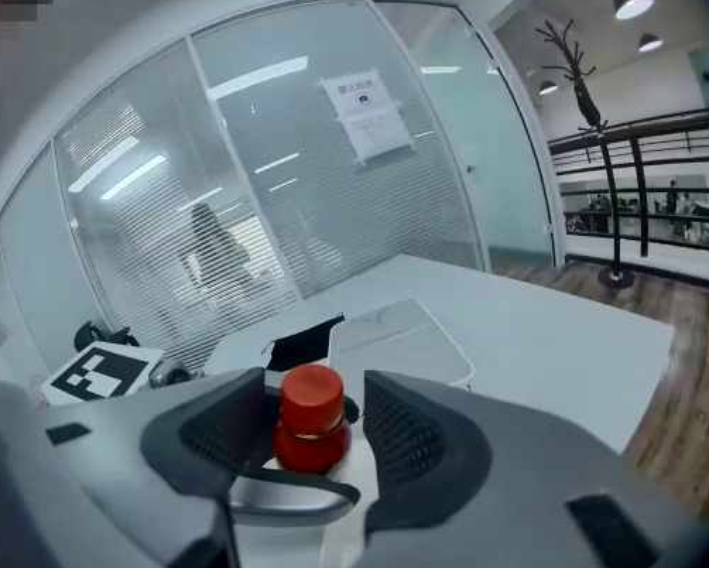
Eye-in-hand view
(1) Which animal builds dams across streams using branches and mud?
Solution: The beaver
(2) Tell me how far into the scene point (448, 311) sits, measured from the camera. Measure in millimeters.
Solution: Roughly 499 millimetres.
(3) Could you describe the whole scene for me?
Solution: A grey gripper with dark textured fingertips reaches over a white table in what looks like an office, with a small red-topped object between its fingers. Behind the table are glass partitions with blinds and a paper notice stuck to the glass. To the right, a dark coat stand stands on a wood-look floor beside a black railing, with people visible beyond it.
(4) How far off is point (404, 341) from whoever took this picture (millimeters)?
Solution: Roughly 346 millimetres.
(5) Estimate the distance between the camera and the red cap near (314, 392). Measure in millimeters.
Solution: Roughly 86 millimetres.
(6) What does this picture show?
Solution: It shows a gripper's view of a small red-capped object between its fingers above a white table, in a room with glass partitions.
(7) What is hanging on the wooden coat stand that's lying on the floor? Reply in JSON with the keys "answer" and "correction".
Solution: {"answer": "A dark item seems to be hanging near the top, but it's hard to tell what it is.", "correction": "The coat stand is upright, not lying on the floor, and it looks dark or black."}
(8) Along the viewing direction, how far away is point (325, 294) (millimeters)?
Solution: Roughly 947 millimetres.
